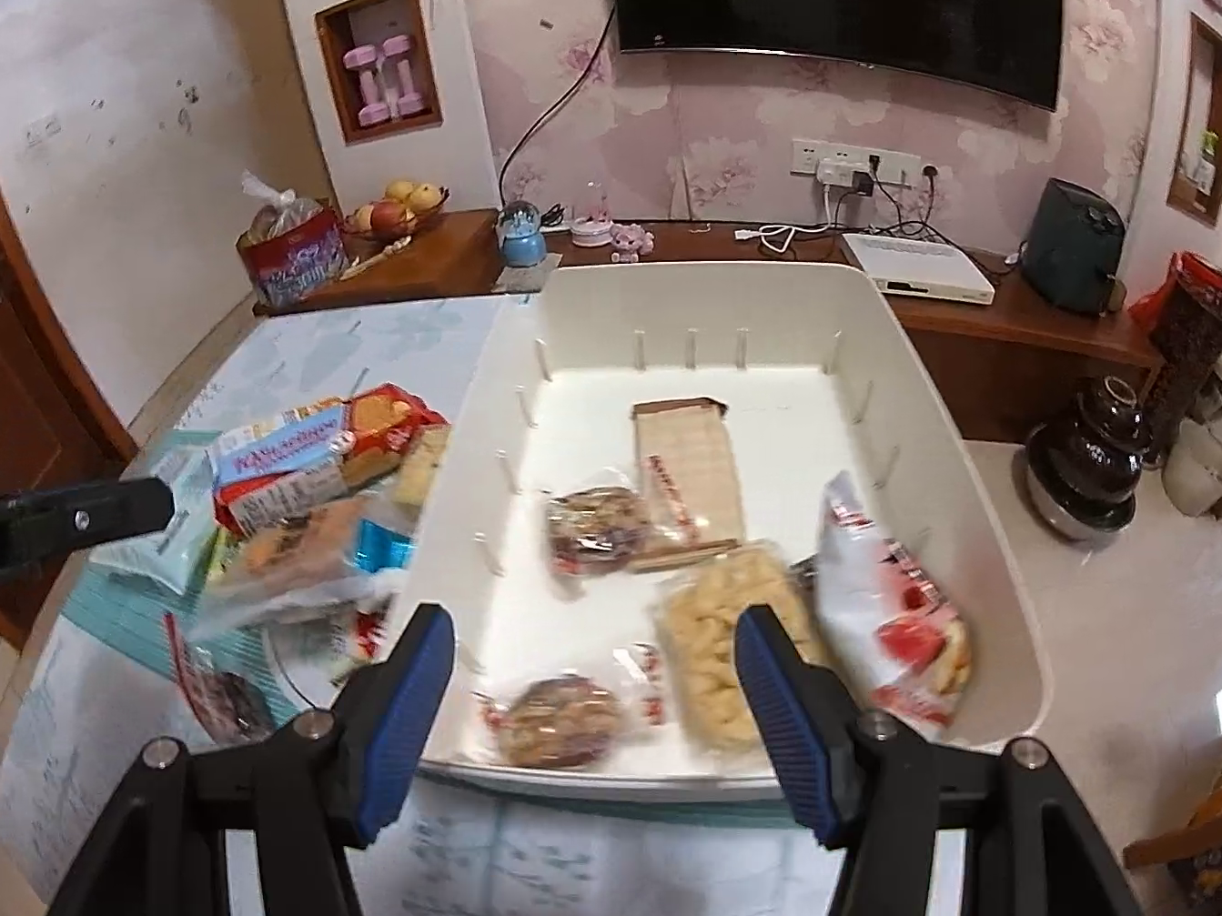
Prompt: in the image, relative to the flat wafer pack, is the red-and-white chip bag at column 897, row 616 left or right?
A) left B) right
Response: B

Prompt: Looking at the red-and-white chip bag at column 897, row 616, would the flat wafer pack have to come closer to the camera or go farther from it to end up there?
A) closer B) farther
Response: A

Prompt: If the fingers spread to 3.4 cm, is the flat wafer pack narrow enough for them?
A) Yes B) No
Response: B

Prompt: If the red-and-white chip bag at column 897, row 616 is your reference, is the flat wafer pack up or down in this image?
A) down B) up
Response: B

